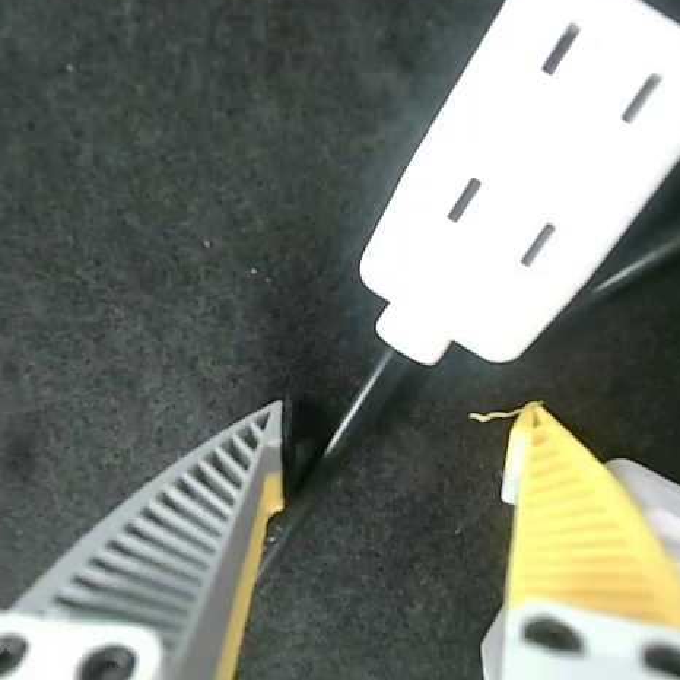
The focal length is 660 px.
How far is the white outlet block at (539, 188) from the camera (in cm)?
9.1
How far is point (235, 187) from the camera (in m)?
0.11
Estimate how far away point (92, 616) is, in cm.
8.0
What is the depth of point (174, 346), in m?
0.12
